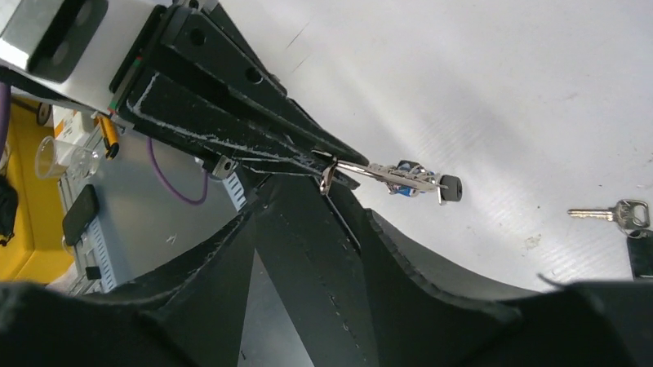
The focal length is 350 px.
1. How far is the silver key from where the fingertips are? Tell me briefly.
It's 29.7 centimetres.
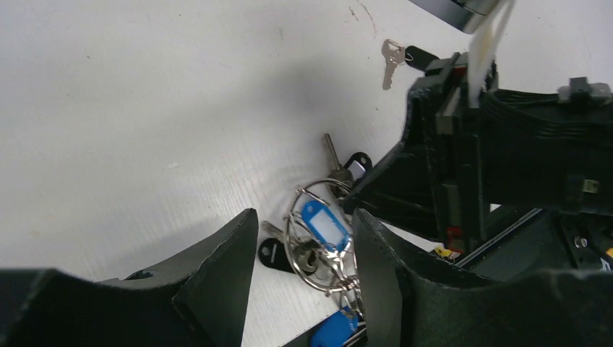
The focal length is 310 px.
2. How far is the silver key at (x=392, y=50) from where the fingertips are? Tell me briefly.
It's 22.3 centimetres.
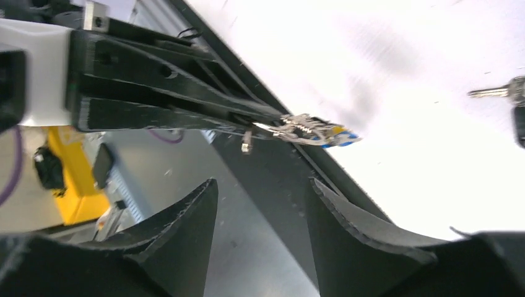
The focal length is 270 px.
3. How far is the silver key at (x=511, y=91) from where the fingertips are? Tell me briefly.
It's 28.8 centimetres.
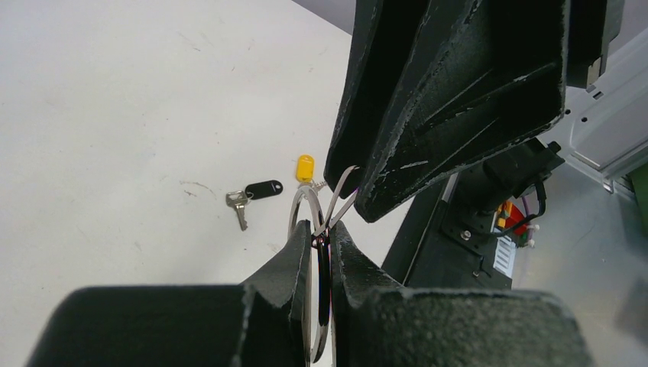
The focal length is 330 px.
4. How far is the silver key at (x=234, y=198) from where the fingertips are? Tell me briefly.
It's 26.6 centimetres.
